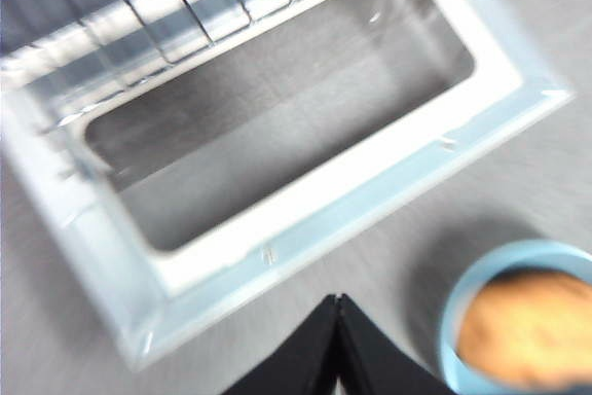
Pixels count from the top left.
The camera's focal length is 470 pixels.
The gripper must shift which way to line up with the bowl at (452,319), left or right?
right
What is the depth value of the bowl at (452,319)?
10.7 in
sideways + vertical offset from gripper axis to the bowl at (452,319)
2.6 in right, 3.2 in down
